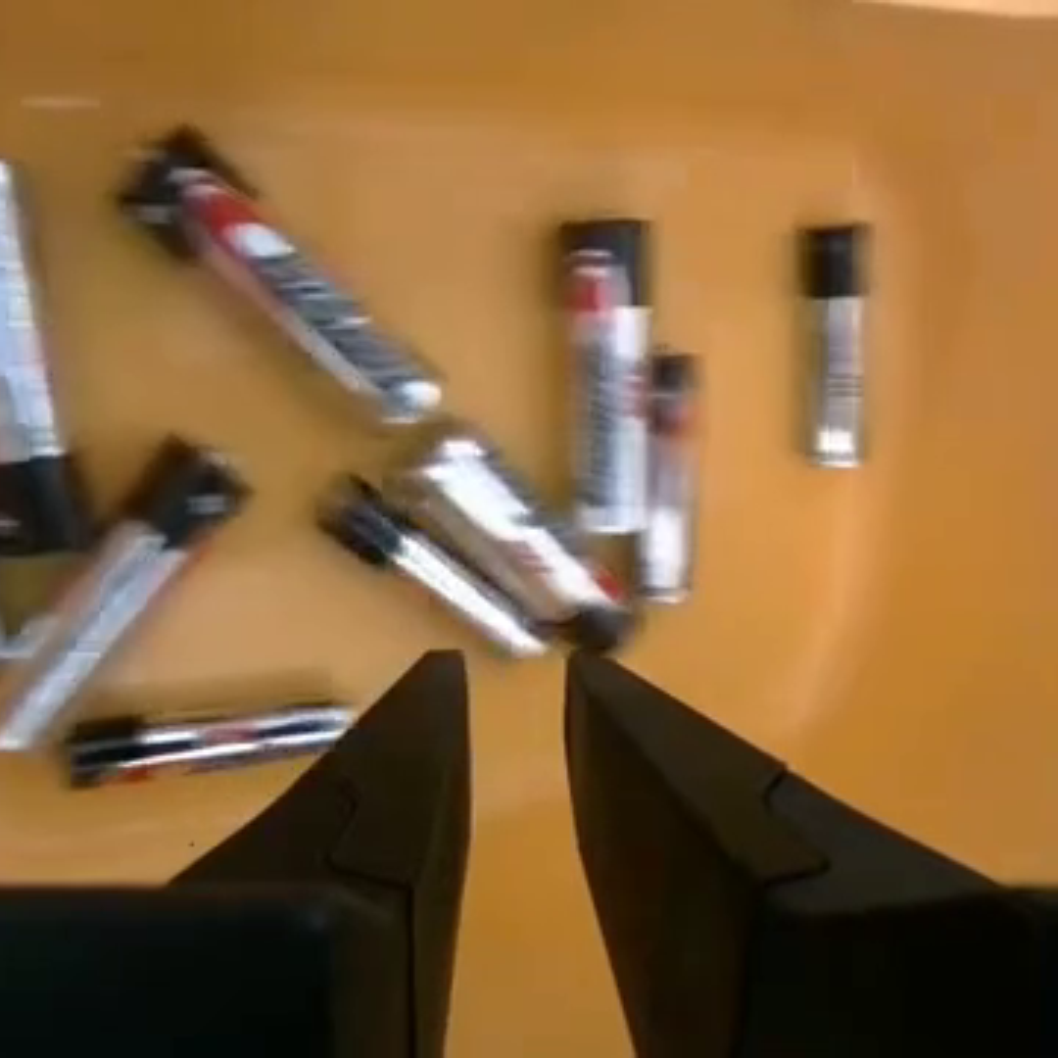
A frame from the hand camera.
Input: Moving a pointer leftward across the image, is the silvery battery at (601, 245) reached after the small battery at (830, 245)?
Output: yes
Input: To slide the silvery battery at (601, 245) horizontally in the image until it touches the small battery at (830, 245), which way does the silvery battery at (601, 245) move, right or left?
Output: right
